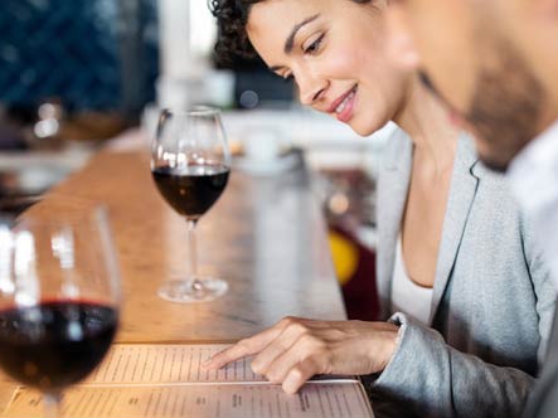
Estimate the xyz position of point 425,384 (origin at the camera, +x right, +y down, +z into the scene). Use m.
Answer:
(0.19, 0.23, 1.11)

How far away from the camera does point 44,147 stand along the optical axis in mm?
4275

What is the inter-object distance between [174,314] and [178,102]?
222 centimetres

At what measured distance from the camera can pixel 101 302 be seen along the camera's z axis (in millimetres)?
744

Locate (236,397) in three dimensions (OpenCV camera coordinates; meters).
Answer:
(-0.05, 0.22, 0.97)

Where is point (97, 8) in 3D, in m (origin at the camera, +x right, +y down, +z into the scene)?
(-1.08, -1.20, 5.10)

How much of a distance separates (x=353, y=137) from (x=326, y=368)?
353 cm

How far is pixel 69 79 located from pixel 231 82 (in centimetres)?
131

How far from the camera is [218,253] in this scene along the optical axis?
65.1 inches

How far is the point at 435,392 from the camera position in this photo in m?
1.12

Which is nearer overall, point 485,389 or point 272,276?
point 485,389

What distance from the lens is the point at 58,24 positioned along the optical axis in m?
5.13

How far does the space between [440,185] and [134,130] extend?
9.54 ft

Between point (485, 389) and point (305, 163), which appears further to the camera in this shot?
point (305, 163)

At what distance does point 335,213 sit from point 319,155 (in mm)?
1343

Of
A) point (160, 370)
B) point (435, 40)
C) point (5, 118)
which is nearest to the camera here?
point (435, 40)

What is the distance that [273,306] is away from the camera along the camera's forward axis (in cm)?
134

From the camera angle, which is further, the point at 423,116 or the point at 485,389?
the point at 423,116

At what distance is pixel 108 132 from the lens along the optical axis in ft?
14.4

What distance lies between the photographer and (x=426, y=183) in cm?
179

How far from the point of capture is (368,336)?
1099 millimetres

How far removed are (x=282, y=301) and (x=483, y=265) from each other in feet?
1.16

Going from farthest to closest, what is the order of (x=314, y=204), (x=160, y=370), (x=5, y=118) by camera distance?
1. (x=5, y=118)
2. (x=314, y=204)
3. (x=160, y=370)
